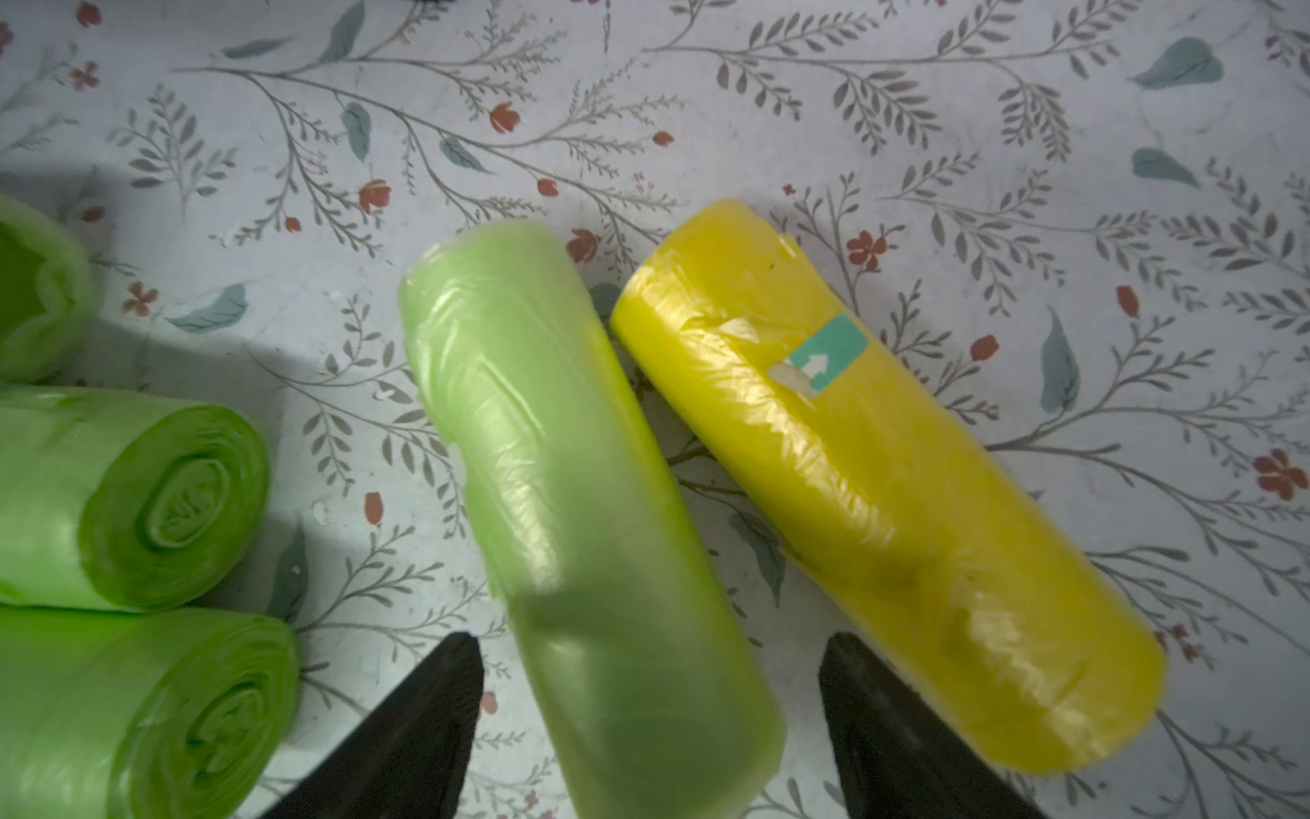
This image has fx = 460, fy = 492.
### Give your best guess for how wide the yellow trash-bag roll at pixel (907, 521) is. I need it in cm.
4.8 cm

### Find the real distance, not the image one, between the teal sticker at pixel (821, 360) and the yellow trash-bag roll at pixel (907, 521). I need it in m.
0.037 m

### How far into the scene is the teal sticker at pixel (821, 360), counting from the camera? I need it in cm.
10.5 cm

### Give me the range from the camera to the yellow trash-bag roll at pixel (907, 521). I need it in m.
0.098 m

